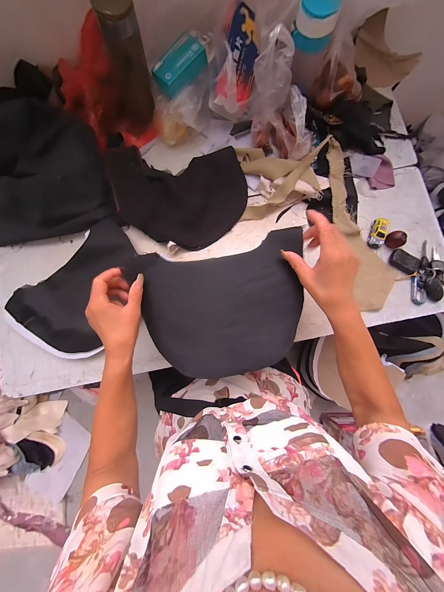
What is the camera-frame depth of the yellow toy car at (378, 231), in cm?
43.7
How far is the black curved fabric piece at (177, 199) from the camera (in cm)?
44.4
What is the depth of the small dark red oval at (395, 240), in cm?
43.5
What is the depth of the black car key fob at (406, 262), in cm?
43.0
